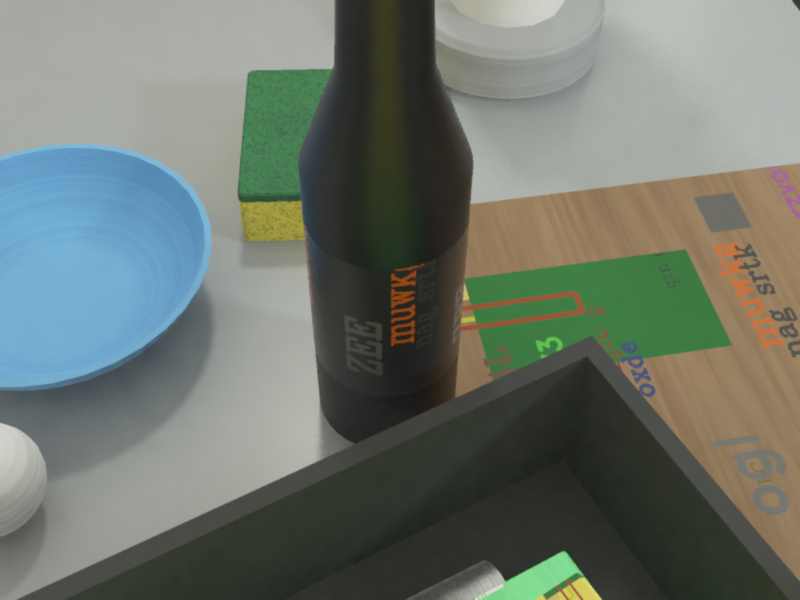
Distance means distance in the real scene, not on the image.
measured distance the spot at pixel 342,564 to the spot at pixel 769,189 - 12.0 inches
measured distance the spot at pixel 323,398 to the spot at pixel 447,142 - 5.9 inches
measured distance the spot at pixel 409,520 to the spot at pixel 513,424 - 2.2 inches
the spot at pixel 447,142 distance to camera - 13.3 inches
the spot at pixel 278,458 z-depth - 17.5 inches
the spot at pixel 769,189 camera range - 21.6 inches
